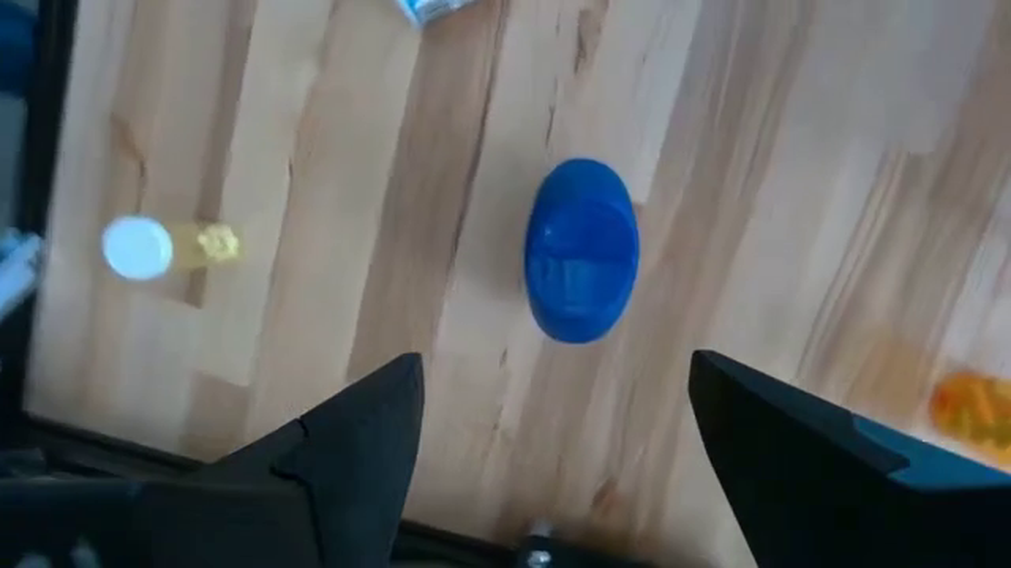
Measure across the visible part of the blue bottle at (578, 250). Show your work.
Physical size ≈ 3.9 cm
Edge pixels: (525, 250), (638, 250)
Apparent size = 638 - 525 = 113 px
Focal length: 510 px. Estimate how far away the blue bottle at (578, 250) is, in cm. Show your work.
Distance = focal length * physical size / apparent size = 510 * 3.9 / 113 = 17.6 cm
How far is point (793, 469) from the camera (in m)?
0.073
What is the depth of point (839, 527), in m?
0.065
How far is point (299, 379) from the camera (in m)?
0.287
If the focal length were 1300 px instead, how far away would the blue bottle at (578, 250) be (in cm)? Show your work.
Distance = focal length * physical size / apparent size = 1300 * 3.9 / 113 = 44.9 cm
